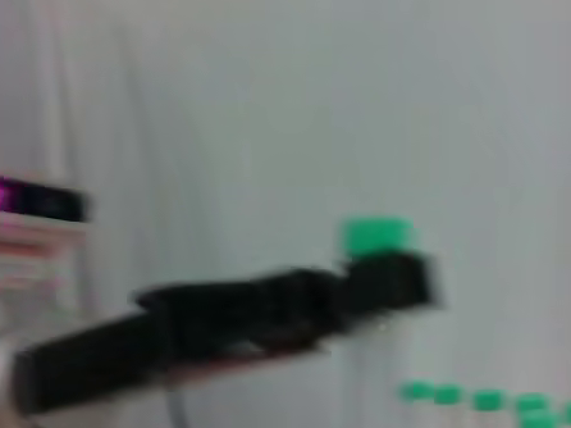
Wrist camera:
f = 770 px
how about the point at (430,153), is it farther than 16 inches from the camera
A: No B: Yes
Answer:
B: Yes
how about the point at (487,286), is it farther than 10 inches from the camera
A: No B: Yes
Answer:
B: Yes
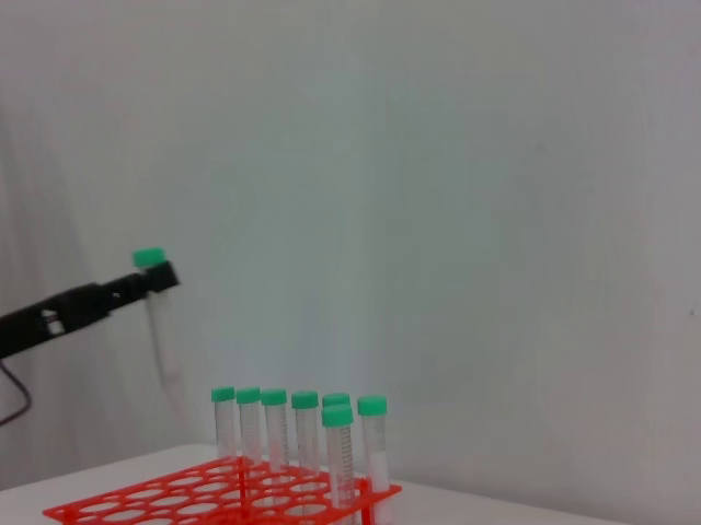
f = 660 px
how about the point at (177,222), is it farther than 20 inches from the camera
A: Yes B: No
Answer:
A: Yes
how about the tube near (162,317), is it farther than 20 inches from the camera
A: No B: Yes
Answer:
B: Yes
